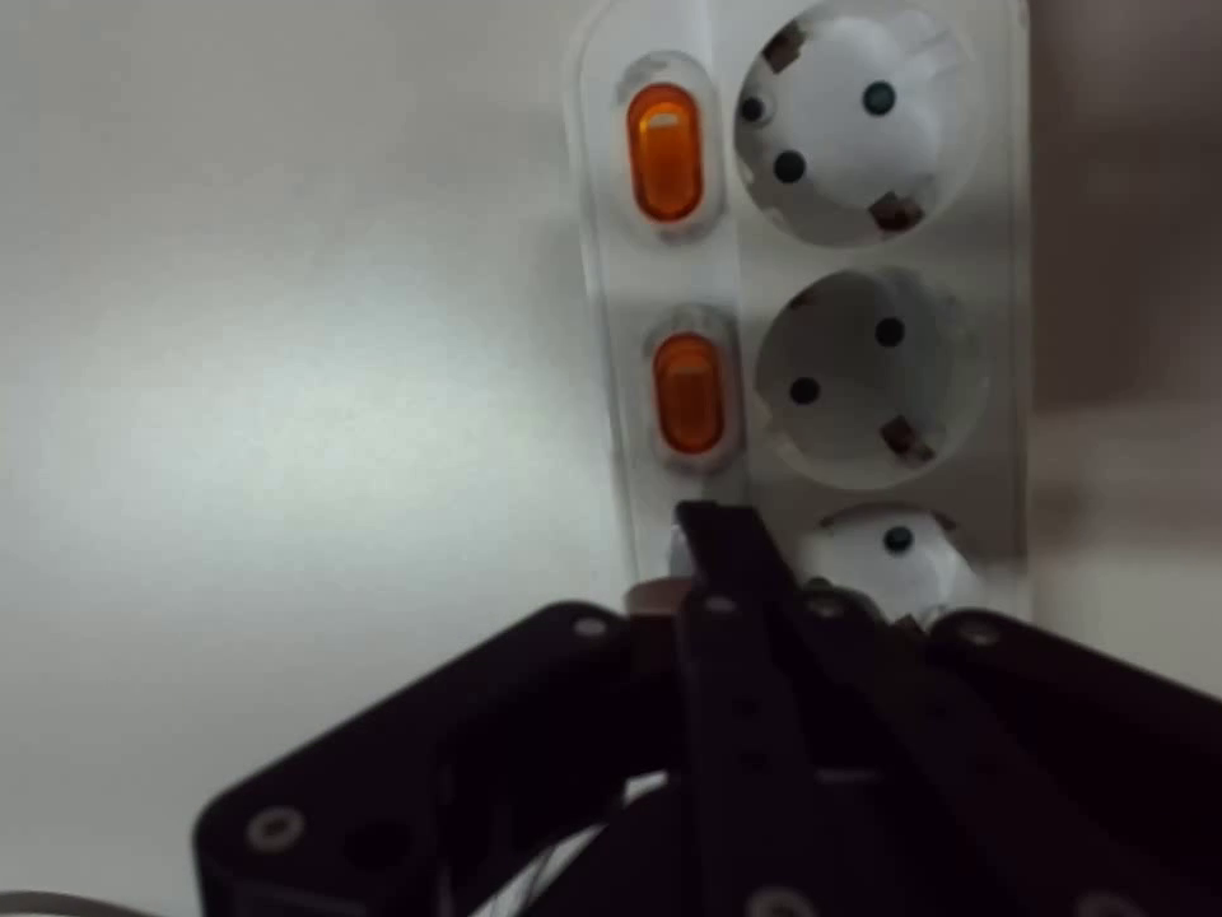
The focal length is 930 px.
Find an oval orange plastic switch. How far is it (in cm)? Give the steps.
Pixel: (665, 119)
Opposite edges: (661, 84), (670, 221)
Size in pixels = sqrt((670 - 661)**2 + (221 - 84)**2) = 137 px
Physical size ~ 2.2 cm
Depth = focal length * physical size / size in pixels = 930 * 2.2 / 137 = 14.9 cm
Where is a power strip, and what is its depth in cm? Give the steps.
Pixel: (800, 135)
Opposite edges: (597, 312), (1029, 309)
Size in pixels = sqrt((1029 - 597)**2 + (312 - 309)**2) = 432 px
Physical size ~ 7.6 cm
Depth = focal length * physical size / size in pixels = 930 * 7.6 / 432 = 16.4 cm
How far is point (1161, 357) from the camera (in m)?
0.200
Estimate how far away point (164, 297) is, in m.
0.215
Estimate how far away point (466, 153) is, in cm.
19.9
